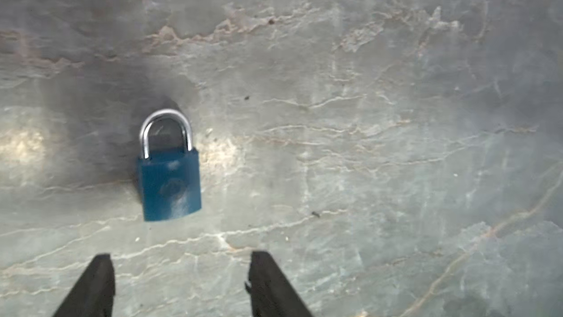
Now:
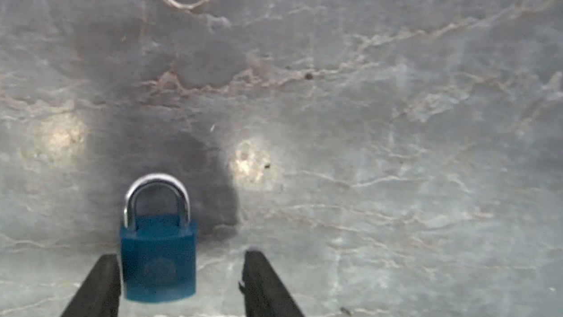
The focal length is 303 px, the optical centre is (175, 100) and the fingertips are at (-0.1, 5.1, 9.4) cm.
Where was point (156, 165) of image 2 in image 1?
[160, 105]
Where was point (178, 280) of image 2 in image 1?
[188, 197]
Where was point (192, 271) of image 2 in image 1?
[198, 191]
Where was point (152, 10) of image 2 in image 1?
out of view
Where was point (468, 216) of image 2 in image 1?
[393, 123]
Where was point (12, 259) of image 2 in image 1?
[42, 206]
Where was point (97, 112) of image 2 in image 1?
[111, 64]
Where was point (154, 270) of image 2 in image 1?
[168, 189]
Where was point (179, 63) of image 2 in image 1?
[174, 18]
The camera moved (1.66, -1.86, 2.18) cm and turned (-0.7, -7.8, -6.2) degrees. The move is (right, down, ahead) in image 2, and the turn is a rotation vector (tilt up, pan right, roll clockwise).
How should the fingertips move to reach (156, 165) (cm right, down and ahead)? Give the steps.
Same point in image 1: (160, 105)
Lens distortion: small
Corrected for the turn = (160, 105) rotated by (0.7, 7.8, 6.2) degrees = (201, 102)
Shift in y = 102 - 165 = -63 px
Pixels from centre = 102 - 100 = 2 px
Depth = (focal length * move down - pixels from centre * move ahead) / shift = (303 * (-1.86) - 2 * 2.18) / (-63) = (-563.58 - 4.36) / (-63) = -567.94 / (-63) = 9.0 cm
Right of the camera = (x - centre x) * depth / focal length = (156 - 175) * 9.0 / 303 = -0.6 cm
Down from the camera = (y - centre y) * depth / focal length = (165 - 100) * 9.0 / 303 = 1.9 cm
From the fingertips = (right, down, depth) - fingertips = (-0.6, 1.9, 9.0) - (-0.1, 5.1, 9.4) = (-0.5, -3.2, -0.4) cm
If I closed now, would that point be between the fingertips? no
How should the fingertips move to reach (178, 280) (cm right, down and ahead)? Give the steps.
Same point in image 1: (188, 197)
Lens distortion: small
Corrected for the turn = (188, 197) rotated by (0.7, 7.8, 6.2) degrees = (219, 197)
Shift in y = 197 - 280 = -83 px
Pixels from centre = 197 - 100 = 97 px
Depth = (focal length * move down - pixels from centre * move ahead) / shift = (303 * (-1.86) - 97 * 2.18) / (-83) = (-563.58 - 211.46) / (-83) = -775.04 / (-83) = 9.3 cm
Right of the camera: about 0.1 cm
Down from the camera: about 5.2 cm
From the fingertips = (right, down, depth) - fingertips = (0.1, 5.2, 9.3) - (-0.1, 5.1, 9.4) = (0.2, 0.1, -0.1) cm
If I closed now, would that point be between the fingertips? yes
